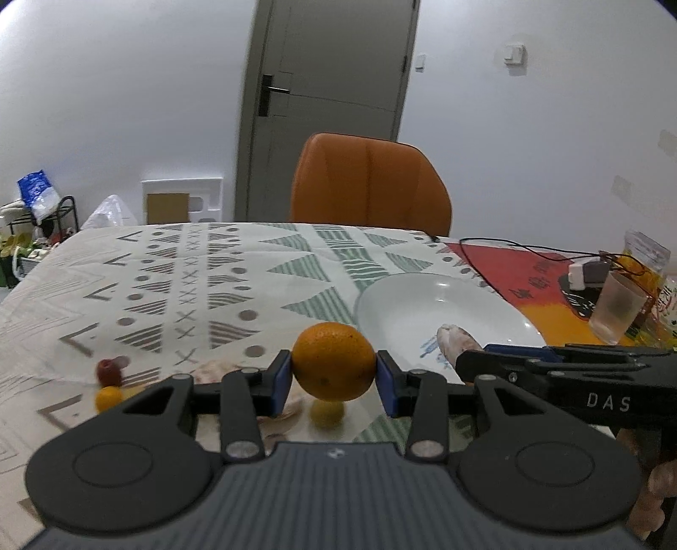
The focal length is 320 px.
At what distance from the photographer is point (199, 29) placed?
110.1cm

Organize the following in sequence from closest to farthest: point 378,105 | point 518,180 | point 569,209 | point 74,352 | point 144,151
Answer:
point 74,352
point 569,209
point 518,180
point 144,151
point 378,105

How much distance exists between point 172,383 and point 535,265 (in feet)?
2.347

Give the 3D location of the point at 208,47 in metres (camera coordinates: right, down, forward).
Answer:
(-0.647, -1.199, 1.175)

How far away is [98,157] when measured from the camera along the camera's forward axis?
4.144 feet

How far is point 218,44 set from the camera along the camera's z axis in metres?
1.179

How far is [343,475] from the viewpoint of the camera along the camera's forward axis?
0.172 ft

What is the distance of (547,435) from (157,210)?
70.65 inches

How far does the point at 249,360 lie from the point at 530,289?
19.20 inches

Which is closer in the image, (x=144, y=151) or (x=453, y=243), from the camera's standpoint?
(x=453, y=243)

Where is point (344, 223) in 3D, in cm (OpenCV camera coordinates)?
(2.3, -15.4, 81.2)

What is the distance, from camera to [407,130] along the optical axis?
1597 mm

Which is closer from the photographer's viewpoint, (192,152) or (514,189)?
(514,189)

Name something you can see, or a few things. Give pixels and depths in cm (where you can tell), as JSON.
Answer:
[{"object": "white foam panel", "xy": [211, 192], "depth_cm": 156.3}, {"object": "tall grey door", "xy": [326, 105], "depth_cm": 150.9}, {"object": "black wire rack", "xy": [40, 220]}, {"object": "orange chair", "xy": [370, 183], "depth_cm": 84.3}, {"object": "table", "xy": [177, 270], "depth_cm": 36.3}]

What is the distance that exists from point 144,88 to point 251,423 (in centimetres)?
180.4

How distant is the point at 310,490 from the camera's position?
0.159ft

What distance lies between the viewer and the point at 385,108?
159.3cm

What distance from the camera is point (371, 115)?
1.596 meters
